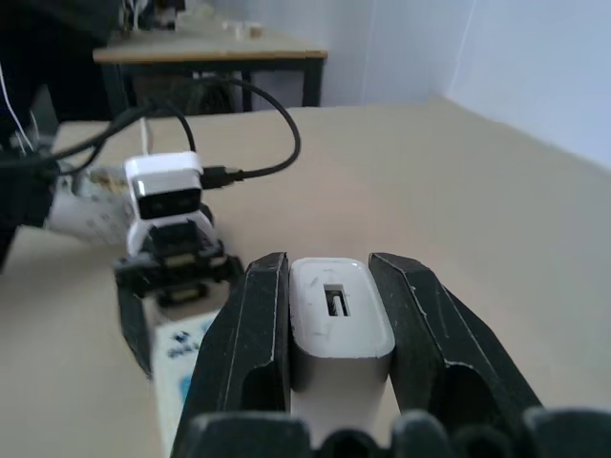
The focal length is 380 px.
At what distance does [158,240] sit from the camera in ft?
0.86

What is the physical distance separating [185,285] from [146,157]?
0.10 m

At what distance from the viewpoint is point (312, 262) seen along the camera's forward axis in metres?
0.10

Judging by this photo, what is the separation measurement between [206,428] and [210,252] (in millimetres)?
238

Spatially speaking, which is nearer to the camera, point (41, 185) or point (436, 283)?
point (436, 283)

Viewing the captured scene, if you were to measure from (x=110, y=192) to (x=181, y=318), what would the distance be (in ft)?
0.39

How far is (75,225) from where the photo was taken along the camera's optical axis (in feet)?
1.00

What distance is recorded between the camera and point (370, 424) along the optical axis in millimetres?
87

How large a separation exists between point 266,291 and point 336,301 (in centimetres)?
2.2

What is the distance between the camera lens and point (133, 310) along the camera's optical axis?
24.7 centimetres

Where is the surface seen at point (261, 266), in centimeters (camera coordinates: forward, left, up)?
(8.2, 0.9, -0.8)

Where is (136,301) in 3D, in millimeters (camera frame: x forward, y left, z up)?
(252, 110, -49)

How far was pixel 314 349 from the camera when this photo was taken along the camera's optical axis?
7.4cm

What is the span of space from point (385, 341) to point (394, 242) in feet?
1.08

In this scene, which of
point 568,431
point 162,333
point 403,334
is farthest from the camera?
point 162,333

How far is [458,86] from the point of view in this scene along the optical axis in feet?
2.99

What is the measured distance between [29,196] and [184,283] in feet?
0.45

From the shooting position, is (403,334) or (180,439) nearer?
(180,439)

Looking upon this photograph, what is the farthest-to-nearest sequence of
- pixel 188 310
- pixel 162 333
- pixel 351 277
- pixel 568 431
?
1. pixel 188 310
2. pixel 162 333
3. pixel 351 277
4. pixel 568 431

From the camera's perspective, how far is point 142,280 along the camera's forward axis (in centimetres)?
26.1

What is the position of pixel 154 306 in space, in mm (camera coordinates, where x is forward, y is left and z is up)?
(295, 115, -62)

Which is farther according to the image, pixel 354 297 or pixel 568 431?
pixel 354 297

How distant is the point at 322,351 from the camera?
2.90 inches
